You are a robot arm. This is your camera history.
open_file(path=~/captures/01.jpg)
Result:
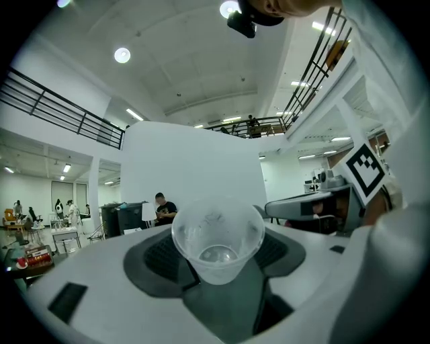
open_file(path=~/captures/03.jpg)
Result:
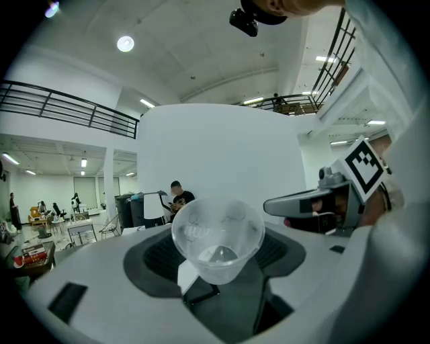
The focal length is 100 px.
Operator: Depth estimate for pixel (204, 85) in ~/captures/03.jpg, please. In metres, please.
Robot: 4.57
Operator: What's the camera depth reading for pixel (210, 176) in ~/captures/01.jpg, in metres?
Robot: 2.06
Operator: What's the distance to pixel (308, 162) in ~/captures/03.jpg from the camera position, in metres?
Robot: 3.24
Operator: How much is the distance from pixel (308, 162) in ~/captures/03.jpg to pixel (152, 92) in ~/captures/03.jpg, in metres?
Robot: 7.40
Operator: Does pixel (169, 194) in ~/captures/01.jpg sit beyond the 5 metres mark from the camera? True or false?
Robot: False.
